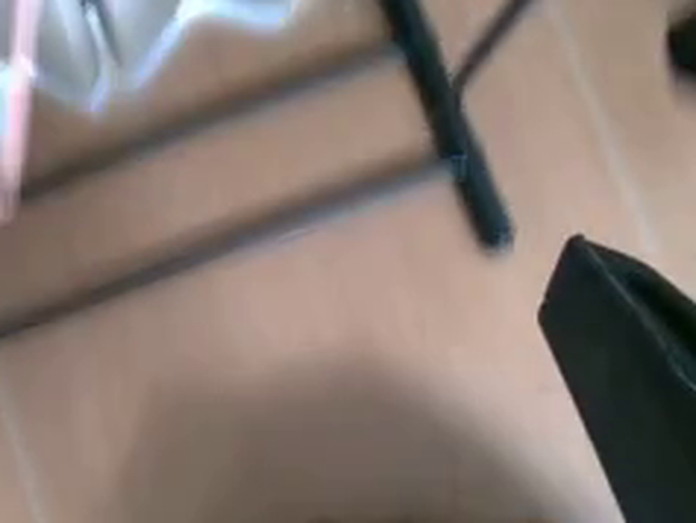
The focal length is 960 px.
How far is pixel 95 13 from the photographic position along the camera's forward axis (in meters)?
1.034

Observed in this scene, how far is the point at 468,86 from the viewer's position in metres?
1.318

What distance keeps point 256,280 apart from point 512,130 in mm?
377

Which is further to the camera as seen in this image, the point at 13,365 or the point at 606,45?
the point at 606,45

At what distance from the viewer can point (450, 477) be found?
1.235 meters

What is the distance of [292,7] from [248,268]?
354mm

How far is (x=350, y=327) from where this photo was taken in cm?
124.8

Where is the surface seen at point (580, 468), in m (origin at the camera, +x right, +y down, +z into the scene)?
(0.275, 0.255, 1.259)

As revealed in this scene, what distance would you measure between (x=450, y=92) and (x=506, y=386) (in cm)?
37.1

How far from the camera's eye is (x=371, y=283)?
4.134 feet

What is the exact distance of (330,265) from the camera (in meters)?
1.257

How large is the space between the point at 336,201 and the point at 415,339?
7.91 inches

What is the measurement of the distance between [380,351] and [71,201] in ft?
1.446

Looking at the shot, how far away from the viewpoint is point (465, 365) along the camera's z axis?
49.56 inches

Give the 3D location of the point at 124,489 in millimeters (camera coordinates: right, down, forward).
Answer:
(-279, 287, 1178)

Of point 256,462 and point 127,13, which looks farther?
point 256,462

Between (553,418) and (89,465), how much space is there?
0.579 meters

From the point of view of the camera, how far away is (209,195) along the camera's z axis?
1253 millimetres

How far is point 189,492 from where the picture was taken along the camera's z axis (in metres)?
1.189

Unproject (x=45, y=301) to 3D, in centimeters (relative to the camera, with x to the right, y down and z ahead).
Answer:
(-39.0, 5.0, 120.5)
